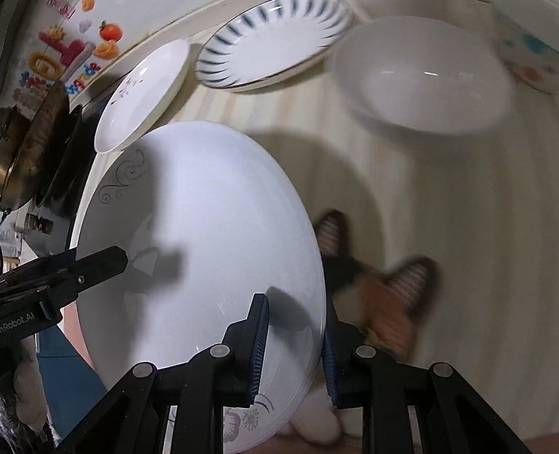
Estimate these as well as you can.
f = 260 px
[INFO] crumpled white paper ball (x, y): not in view
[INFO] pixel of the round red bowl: no round red bowl in this image
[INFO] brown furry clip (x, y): not in frame
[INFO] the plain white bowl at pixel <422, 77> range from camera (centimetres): 16.0
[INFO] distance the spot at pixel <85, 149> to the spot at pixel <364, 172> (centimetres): 52.1
